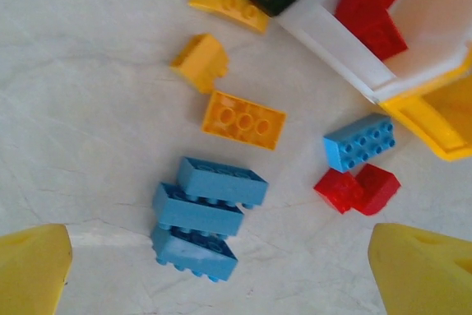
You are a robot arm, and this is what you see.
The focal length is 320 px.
Operator: Which way does the orange-yellow lego at pixel (233, 118) slide in the picture if it's pulled away from the blue brick at pixel (365, 138), left or right?
Robot: left
Operator: If the camera swivels sideways, in which direction, left or right, does the blue brick at pixel (365, 138) get centred before it is lost?
Robot: right
